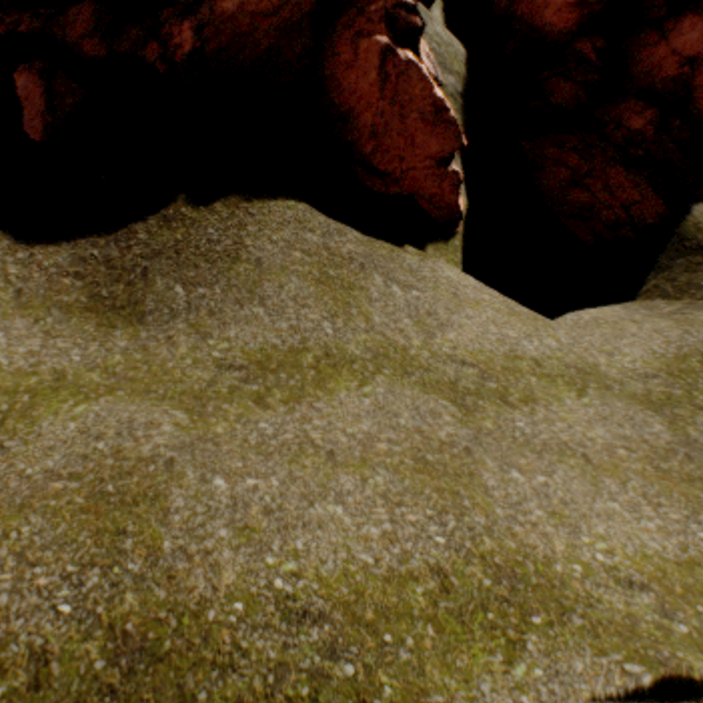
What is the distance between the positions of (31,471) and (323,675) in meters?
3.09

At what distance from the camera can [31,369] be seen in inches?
276

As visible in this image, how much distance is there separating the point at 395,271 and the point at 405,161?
2.41 meters

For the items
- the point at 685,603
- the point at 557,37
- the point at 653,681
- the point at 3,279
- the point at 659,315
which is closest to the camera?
the point at 653,681

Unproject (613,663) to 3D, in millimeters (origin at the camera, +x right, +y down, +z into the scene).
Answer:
(1981, 2303, 5290)

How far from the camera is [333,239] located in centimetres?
936

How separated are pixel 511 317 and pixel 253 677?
662cm

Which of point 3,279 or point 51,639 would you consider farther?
point 3,279

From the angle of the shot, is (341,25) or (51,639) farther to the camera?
(341,25)

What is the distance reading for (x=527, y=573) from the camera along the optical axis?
5891 millimetres

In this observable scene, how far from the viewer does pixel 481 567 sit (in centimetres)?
580

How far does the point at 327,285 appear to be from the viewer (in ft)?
28.8

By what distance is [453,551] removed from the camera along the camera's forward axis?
5.86m

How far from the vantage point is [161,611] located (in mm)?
4999

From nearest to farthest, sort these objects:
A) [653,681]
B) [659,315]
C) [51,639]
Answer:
1. [51,639]
2. [653,681]
3. [659,315]

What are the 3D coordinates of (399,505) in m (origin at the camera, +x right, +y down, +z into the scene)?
(0.43, 1.35, 6.12)

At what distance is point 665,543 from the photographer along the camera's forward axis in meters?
6.80

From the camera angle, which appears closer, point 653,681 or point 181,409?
point 653,681

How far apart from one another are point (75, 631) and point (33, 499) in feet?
4.18

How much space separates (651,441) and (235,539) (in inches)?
213

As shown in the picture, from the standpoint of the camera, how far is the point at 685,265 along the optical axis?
12.5 meters

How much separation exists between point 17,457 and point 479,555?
4.24 meters

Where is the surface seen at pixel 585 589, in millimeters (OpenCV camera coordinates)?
(2026, 2002, 5956)
